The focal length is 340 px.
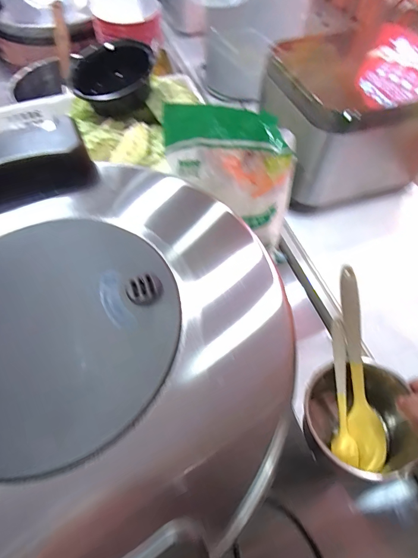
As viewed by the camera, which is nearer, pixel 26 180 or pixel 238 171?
pixel 26 180

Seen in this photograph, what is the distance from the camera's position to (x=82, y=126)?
62.5 centimetres

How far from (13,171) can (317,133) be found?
0.50m

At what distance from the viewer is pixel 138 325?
258 mm

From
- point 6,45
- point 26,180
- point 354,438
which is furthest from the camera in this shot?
point 6,45

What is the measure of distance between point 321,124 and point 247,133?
17.6cm

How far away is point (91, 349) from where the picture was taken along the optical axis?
0.25m

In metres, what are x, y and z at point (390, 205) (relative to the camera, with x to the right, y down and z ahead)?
(0.421, -0.170, 0.802)

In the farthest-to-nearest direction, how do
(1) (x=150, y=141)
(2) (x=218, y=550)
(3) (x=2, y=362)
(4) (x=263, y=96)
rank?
(4) (x=263, y=96), (1) (x=150, y=141), (3) (x=2, y=362), (2) (x=218, y=550)

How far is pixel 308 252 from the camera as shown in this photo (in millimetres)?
698

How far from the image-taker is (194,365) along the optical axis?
12.37 inches

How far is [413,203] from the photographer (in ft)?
2.67

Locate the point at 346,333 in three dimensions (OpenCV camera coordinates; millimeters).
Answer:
(174, 69, 433)

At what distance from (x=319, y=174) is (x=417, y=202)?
1.021ft

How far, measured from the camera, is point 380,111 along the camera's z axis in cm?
57.2

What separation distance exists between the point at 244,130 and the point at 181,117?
9.8 centimetres

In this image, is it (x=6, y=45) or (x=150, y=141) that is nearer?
(x=150, y=141)

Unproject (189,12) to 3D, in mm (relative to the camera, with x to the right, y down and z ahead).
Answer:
(-65, -890, 1126)

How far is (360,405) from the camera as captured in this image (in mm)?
437

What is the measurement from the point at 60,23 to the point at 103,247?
109.3cm

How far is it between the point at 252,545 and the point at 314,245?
680 mm

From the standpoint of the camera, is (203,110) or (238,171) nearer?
(203,110)

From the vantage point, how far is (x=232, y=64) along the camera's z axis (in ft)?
3.27
